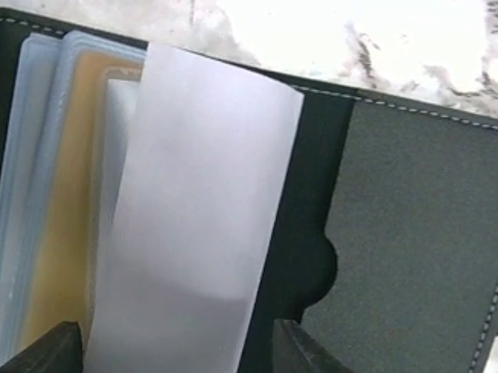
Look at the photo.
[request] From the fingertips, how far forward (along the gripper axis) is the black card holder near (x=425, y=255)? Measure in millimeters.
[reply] 29 mm
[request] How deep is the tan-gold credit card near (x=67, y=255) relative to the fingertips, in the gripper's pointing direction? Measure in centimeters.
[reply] 2.1 cm
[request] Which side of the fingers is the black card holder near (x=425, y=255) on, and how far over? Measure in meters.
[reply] Right: 0.071 m
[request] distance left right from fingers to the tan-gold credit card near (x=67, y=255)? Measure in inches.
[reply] Left: 1.1 in
